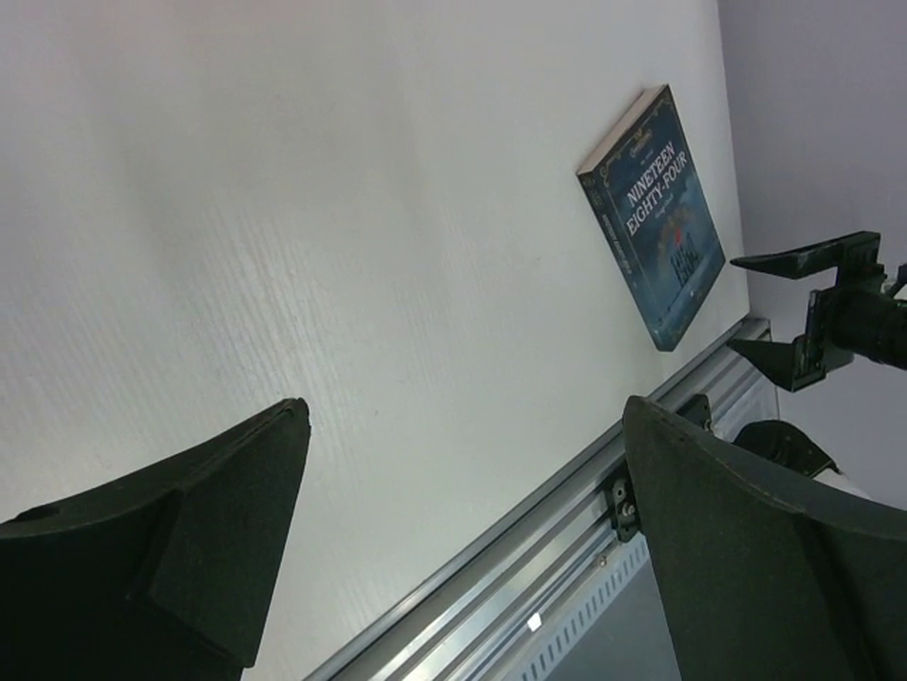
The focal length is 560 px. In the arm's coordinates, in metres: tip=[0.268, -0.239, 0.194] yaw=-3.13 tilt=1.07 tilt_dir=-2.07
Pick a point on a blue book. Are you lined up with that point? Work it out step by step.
Blue book: at (641, 180)
Where the gripper would land if it went straight down: (234, 380)
Offset right in the picture ≈ 0.352 m
Offset up in the picture ≈ 0.164 m
Picture right, in the arm's axes = (cos(yaw), sin(yaw)) = (cos(-3.13), sin(-3.13)) = (-1.000, -0.012)
Picture up, in the arm's axes = (-sin(yaw), cos(yaw)) = (0.012, -1.000)
Move = offset right · picture right + offset up · picture up = 0.352 · (-1.000, -0.012) + 0.164 · (0.012, -1.000) = (-0.350, -0.168) m
New position = tip + move = (0.268, -0.239) + (-0.350, -0.168) = (-0.082, -0.407) m
Length of the move = √((-0.350)² + (-0.168)²) = 0.388 m
Lined up (within 0.02 m)? 0.388 ≥ 0.02, so no
